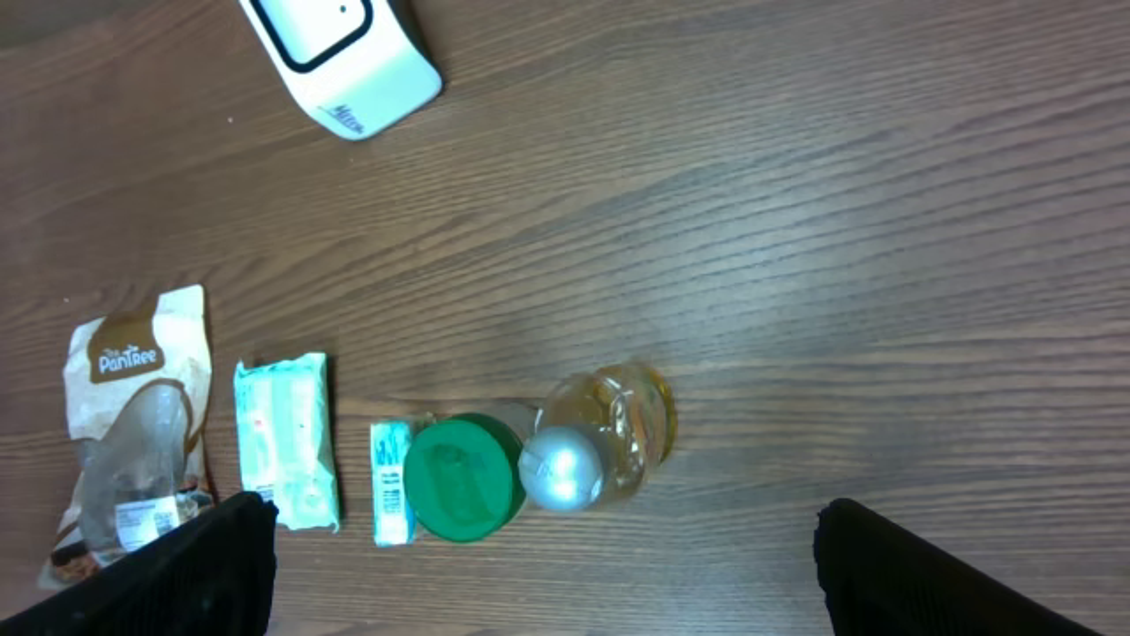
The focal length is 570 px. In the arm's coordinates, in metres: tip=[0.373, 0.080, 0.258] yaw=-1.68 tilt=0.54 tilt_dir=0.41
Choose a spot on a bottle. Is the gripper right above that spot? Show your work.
Bottle: at (602, 440)
Spot straight below the gripper: (685, 388)
Error right in the picture: about -0.019 m
Error up in the picture: about -0.007 m
Picture right, in the arm's axes = (cos(yaw), sin(yaw)) = (cos(-1.68), sin(-1.68)) = (-0.109, -0.994)
Picture up, in the arm's axes = (-sin(yaw), cos(yaw)) = (0.994, -0.109)
Move = error right * picture right + error up * picture up = -0.019 * (-0.109, -0.994) + (-0.007) * (0.994, -0.109) = (-0.005, 0.020) m
Target = tip + move = (0.373, 0.080) + (-0.005, 0.020) = (0.368, 0.100) m
Distance to move = sqrt((-0.005)^2 + 0.020^2) = 0.021 m
Lined up (within 0.02 m)? 0.021 >= 0.02, so no
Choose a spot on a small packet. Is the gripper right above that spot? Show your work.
Small packet: at (391, 433)
Spot straight below the gripper: (685, 388)
Error right in the picture: about -0.175 m
Error up in the picture: about -0.029 m
Picture right, in the arm's axes = (cos(yaw), sin(yaw)) = (cos(-1.68), sin(-1.68)) = (-0.109, -0.994)
Picture up, in the arm's axes = (-sin(yaw), cos(yaw)) = (0.994, -0.109)
Move = error right * picture right + error up * picture up = -0.175 * (-0.109, -0.994) + (-0.029) * (0.994, -0.109) = (-0.010, 0.177) m
Target = tip + move = (0.373, 0.080) + (-0.010, 0.177) = (0.363, 0.257) m
Distance to move = sqrt((-0.010)^2 + 0.177^2) = 0.177 m
Lined up (within 0.02 m)? 0.177 >= 0.02, so no
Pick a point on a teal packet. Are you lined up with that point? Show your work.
Teal packet: at (279, 389)
Spot straight below the gripper: (685, 388)
Error right in the picture: about -0.284 m
Error up in the picture: about -0.008 m
Picture right, in the arm's axes = (cos(yaw), sin(yaw)) = (cos(-1.68), sin(-1.68)) = (-0.109, -0.994)
Picture up, in the arm's axes = (-sin(yaw), cos(yaw)) = (0.994, -0.109)
Move = error right * picture right + error up * picture up = -0.284 * (-0.109, -0.994) + (-0.008) * (0.994, -0.109) = (0.023, 0.283) m
Target = tip + move = (0.373, 0.080) + (0.023, 0.283) = (0.396, 0.363) m
Distance to move = sqrt(0.023^2 + 0.283^2) = 0.284 m
Lined up (within 0.02 m)? 0.284 >= 0.02, so no
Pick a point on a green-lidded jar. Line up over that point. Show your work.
Green-lidded jar: at (465, 492)
Spot straight below the gripper: (685, 388)
Error right in the picture: about -0.107 m
Error up in the picture: about -0.051 m
Picture right, in the arm's axes = (cos(yaw), sin(yaw)) = (cos(-1.68), sin(-1.68)) = (-0.109, -0.994)
Picture up, in the arm's axes = (-sin(yaw), cos(yaw)) = (0.994, -0.109)
Move = error right * picture right + error up * picture up = -0.107 * (-0.109, -0.994) + (-0.051) * (0.994, -0.109) = (-0.039, 0.112) m
Target = tip + move = (0.373, 0.080) + (-0.039, 0.112) = (0.334, 0.192) m
Distance to move = sqrt((-0.039)^2 + 0.112^2) = 0.119 m
Lined up already (within 0.02 m)? 0.119 >= 0.02, so no
